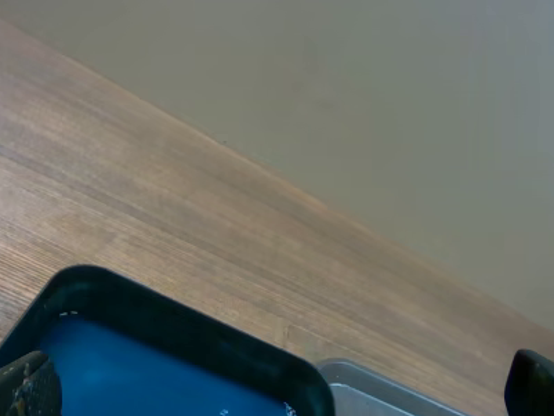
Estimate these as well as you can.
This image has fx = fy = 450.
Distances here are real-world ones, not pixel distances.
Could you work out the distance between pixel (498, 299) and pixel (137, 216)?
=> Approximately 57.3 centimeters
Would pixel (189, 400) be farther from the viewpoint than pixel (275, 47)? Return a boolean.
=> False
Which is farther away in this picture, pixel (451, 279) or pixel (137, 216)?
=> Pixel (451, 279)
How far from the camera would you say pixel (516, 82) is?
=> Approximately 54.0 centimeters
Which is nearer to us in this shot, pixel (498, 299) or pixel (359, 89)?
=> Pixel (359, 89)
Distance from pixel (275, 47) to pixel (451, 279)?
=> Approximately 41.4 centimeters
